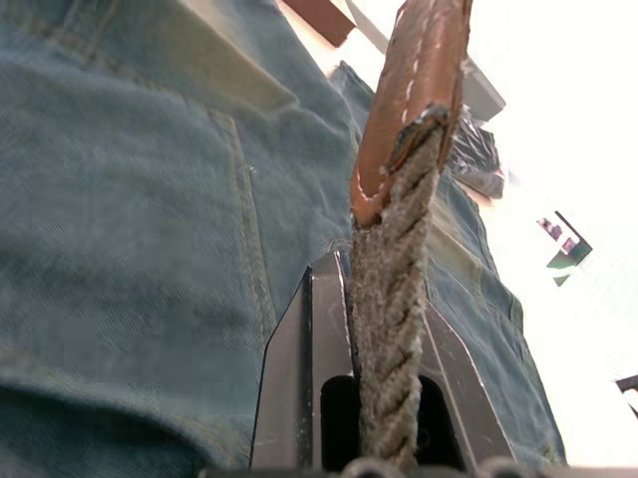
Input: What distance is the point at (226, 244) from the camera at? Give it in inches.
Output: 6.7 inches
Input: is the point at (519, 340) behind the point at (51, 358) depth-wise
Yes or no?
Output: yes
Input: farther from camera: the point at (218, 354) than the point at (27, 429)? Yes or no?
Output: yes
Input: distance from the point at (519, 340) to the point at (27, 429)? Give it in inches.
Output: 14.5 inches
Input: What distance is there between the point at (101, 395) and the point at (226, 364)? Give it in inches.
Output: 1.7 inches
